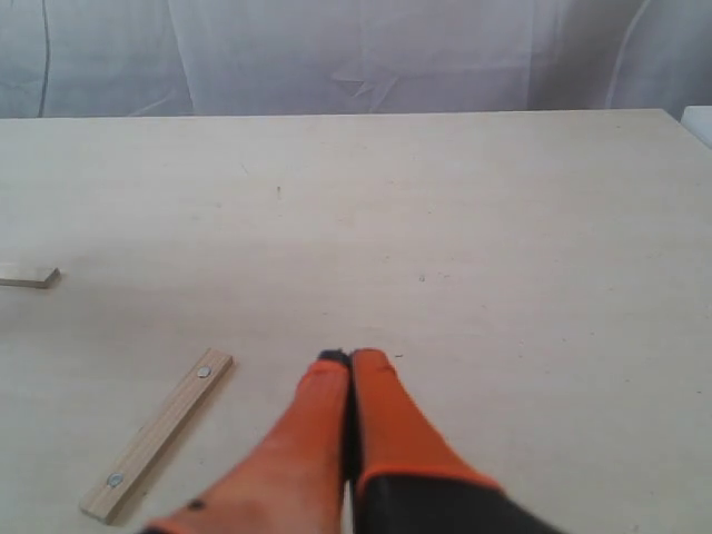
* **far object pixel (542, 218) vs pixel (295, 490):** pixel (542, 218)
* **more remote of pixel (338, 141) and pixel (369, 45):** pixel (369, 45)
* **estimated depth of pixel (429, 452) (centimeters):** 7.8
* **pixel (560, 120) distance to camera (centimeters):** 63.3
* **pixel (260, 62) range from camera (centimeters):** 74.6
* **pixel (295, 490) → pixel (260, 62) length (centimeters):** 74.2
